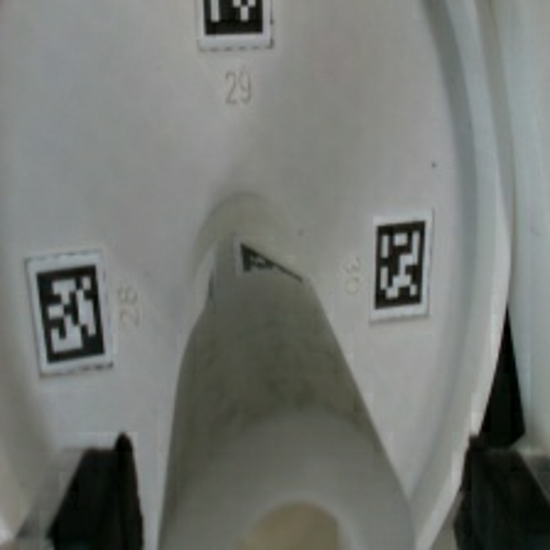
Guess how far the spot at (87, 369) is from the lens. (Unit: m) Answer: 0.146 m from the camera.
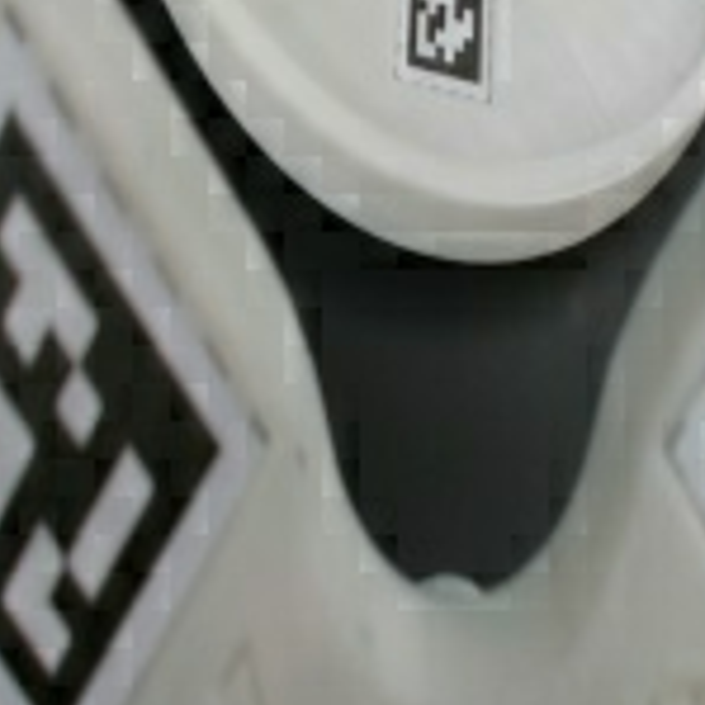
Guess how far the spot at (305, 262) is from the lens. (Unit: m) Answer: 0.190 m from the camera.
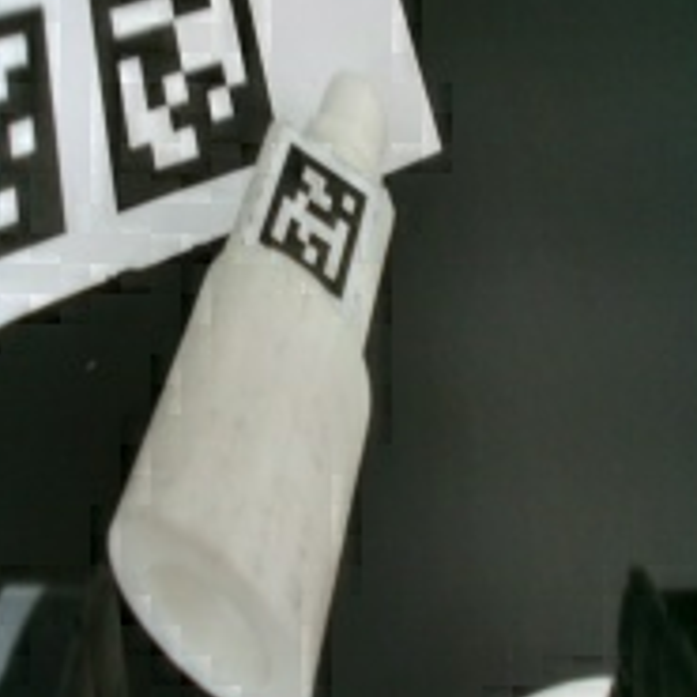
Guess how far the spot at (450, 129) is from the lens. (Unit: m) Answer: 0.189 m from the camera.
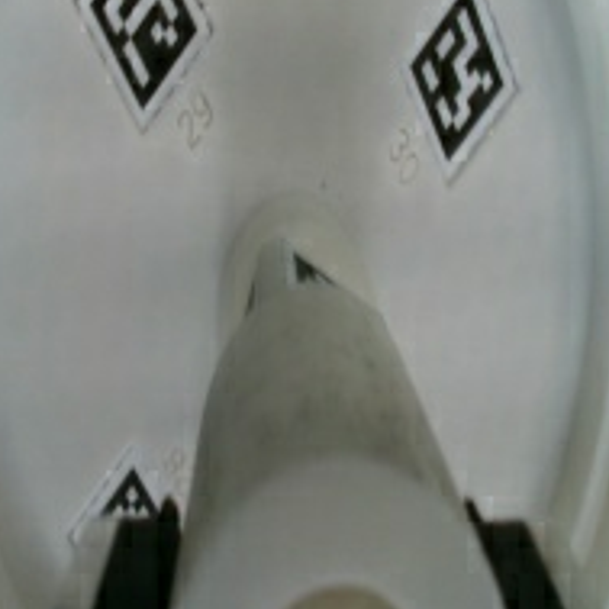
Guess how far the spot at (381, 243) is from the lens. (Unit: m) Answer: 0.154 m from the camera.
